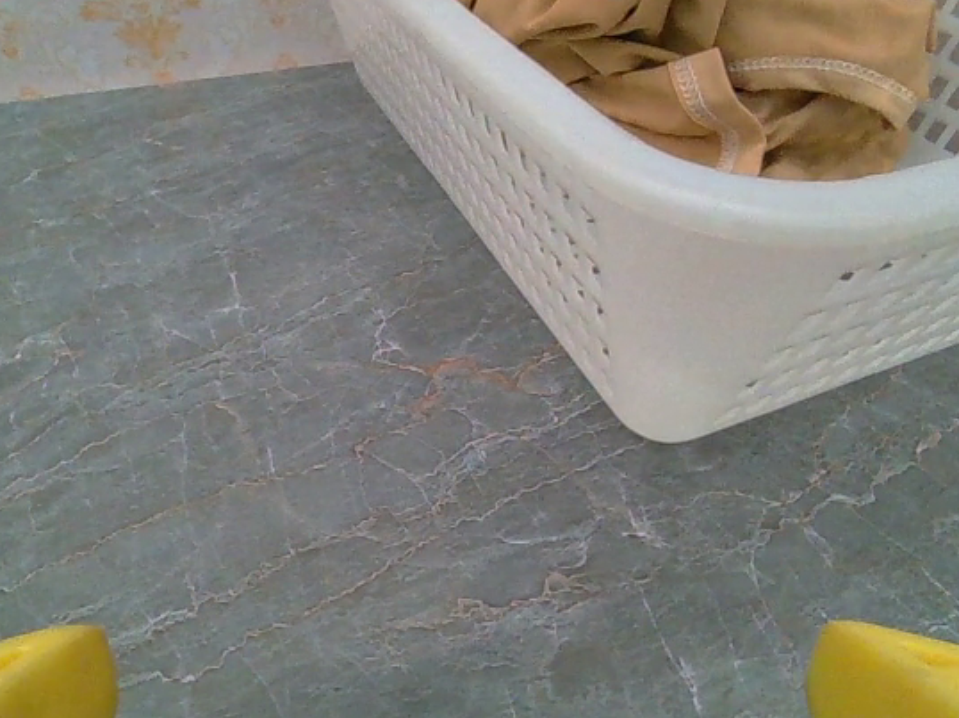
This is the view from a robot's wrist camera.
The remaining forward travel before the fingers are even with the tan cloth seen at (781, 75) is 21 centimeters.
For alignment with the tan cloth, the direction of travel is right.
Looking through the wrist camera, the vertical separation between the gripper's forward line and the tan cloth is 7 centimeters up.
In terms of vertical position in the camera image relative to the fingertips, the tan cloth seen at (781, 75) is further up.
